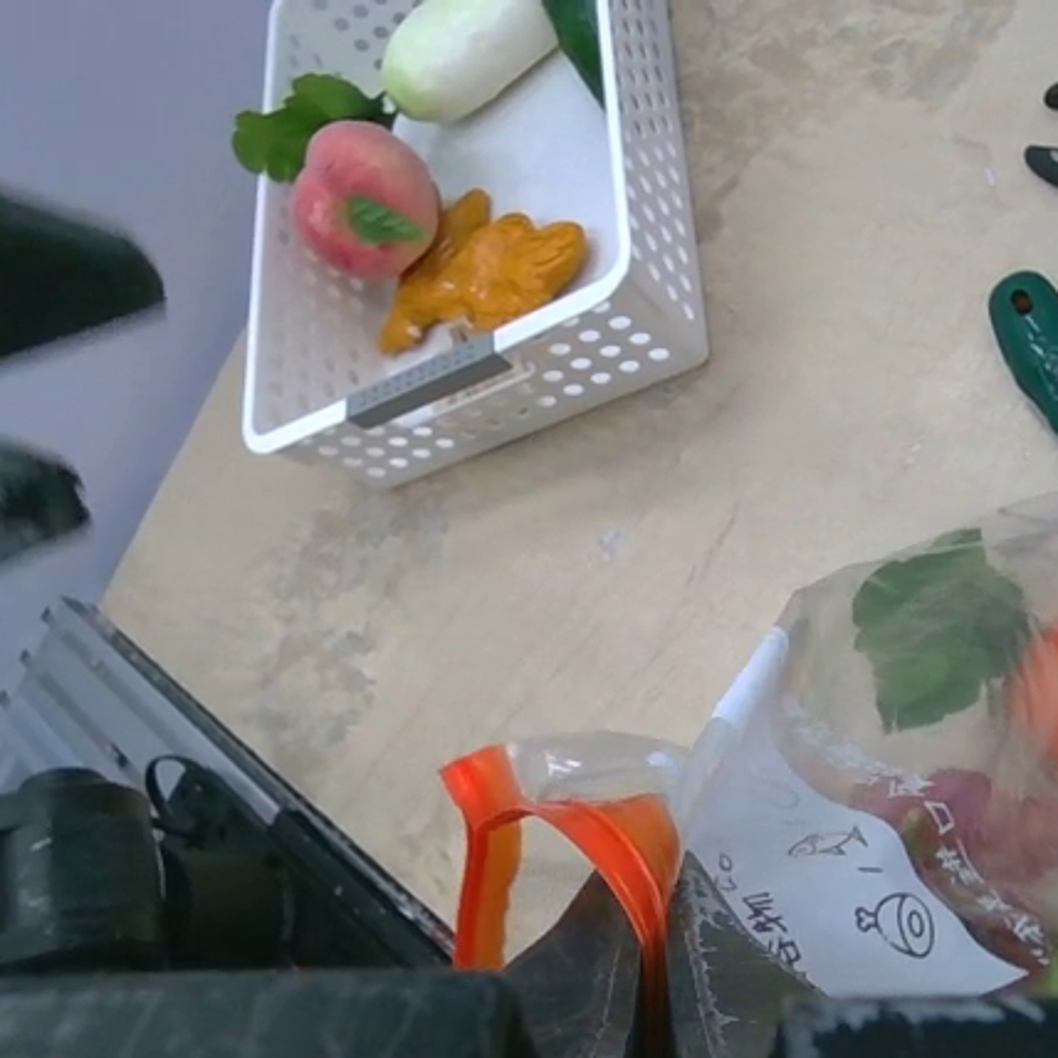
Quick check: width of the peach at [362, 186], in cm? roughly 7 cm
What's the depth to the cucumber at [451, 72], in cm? Looks like 55 cm.
